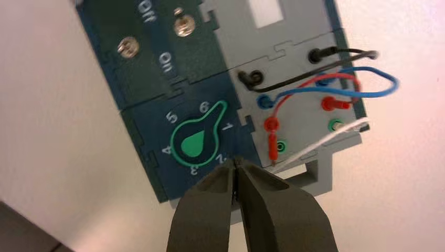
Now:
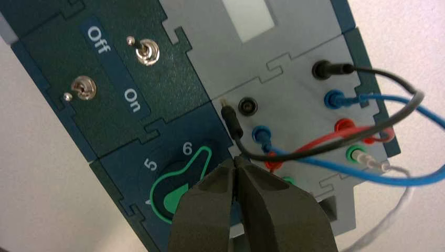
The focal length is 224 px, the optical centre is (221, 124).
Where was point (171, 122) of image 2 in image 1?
[194, 83]
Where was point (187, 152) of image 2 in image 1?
[203, 110]
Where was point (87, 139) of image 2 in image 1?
[122, 90]
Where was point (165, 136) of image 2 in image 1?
[187, 94]
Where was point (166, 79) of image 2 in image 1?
[195, 48]
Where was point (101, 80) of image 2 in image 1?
[143, 42]
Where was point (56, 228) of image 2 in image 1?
[60, 187]
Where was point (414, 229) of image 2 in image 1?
[380, 217]
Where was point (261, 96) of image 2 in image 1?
[268, 70]
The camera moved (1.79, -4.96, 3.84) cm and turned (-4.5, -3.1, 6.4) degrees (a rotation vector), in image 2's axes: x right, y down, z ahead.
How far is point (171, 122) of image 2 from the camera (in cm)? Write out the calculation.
Match in image 1: (194, 83)
Lens distortion: small
With the camera's turn undone = (194, 83) rotated by (4.5, 3.1, -6.4) degrees = (200, 67)
Shift in y = 67 - 122 = -55 px
Pixels from centre = 67 - 124 = -57 px
Depth = (focal length × move down - pixels from centre × move ahead) / shift = (224 × (-4.96) - (-57) × 3.84) / (-55) = (-1111.04 - (-218.88)) / (-55) = -892.16 / (-55) = 16.2 cm
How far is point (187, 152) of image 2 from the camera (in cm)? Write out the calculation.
Match in image 1: (203, 110)
Lens distortion: small
With the camera's turn undone = (203, 110) rotated by (4.5, 3.1, -6.4) degrees = (213, 94)
Shift in y = 94 - 152 = -58 px
Pixels from centre = 94 - 124 = -30 px
Depth = (focal length × move down - pixels from centre × move ahead) / shift = (224 × (-4.96) - (-30) × 3.84) / (-58) = (-1111.04 - (-115.2)) / (-58) = -995.84 / (-58) = 17.2 cm
